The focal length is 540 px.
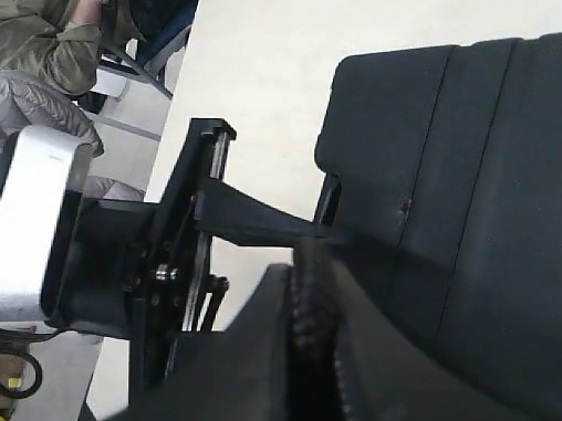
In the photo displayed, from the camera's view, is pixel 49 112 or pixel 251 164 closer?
pixel 251 164

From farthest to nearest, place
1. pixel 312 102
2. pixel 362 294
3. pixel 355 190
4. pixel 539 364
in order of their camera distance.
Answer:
pixel 312 102
pixel 355 190
pixel 539 364
pixel 362 294

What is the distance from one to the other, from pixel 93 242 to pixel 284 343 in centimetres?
18.1

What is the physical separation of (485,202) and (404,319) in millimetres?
74

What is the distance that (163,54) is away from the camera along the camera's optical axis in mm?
1445

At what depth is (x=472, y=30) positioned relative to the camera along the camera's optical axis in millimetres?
364

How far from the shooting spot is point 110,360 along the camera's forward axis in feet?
2.263

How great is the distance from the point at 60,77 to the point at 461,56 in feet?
4.247

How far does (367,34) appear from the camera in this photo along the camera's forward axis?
44.7 centimetres

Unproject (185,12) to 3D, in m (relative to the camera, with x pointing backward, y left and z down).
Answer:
(-1.314, 0.234, -0.484)

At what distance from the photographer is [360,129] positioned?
34.3 centimetres

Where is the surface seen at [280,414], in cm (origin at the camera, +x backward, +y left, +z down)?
(-6.3, 0.0, 2.3)

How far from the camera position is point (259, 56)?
578 millimetres

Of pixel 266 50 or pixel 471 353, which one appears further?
pixel 266 50

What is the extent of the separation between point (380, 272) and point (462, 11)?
20.0cm

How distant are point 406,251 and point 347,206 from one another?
0.057 metres

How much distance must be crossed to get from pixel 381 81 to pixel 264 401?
29.9cm

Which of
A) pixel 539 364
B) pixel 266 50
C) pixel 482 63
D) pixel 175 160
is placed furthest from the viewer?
pixel 175 160

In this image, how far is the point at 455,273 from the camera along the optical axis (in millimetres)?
269

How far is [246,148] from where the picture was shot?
556 mm

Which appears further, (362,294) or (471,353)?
(471,353)

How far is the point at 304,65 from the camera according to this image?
509mm

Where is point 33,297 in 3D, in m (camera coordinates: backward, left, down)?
(-0.211, 0.093, 0.033)
